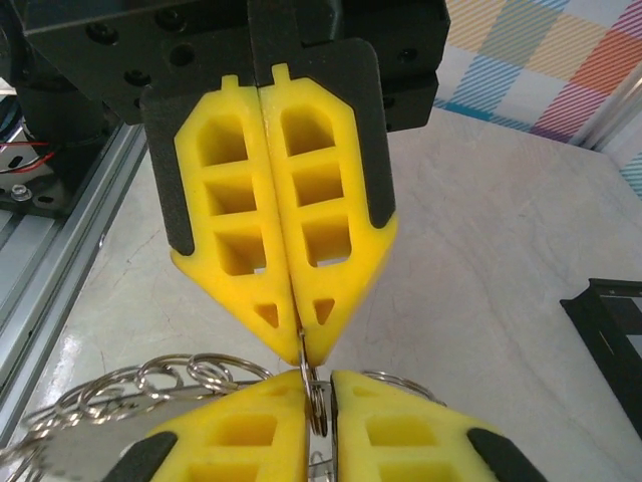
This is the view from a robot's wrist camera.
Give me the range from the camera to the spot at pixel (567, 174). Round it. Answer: approximately 0.60 m
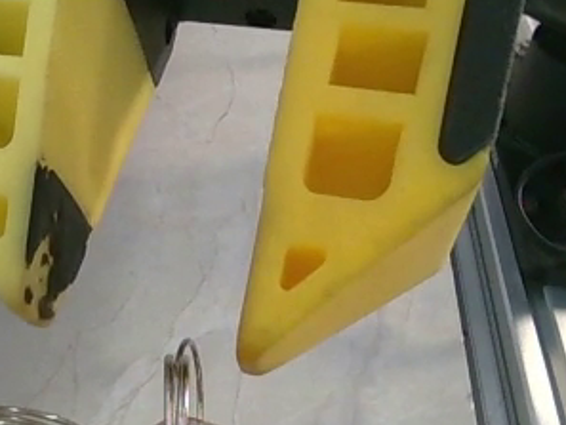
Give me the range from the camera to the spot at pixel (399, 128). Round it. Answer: approximately 0.09 m
